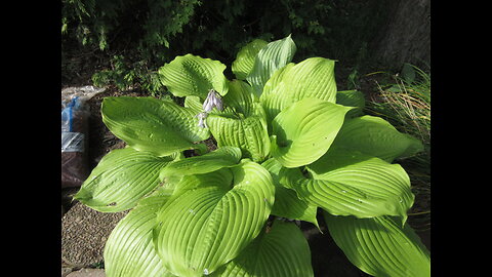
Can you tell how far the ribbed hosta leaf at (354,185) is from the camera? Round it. 0.83 m.
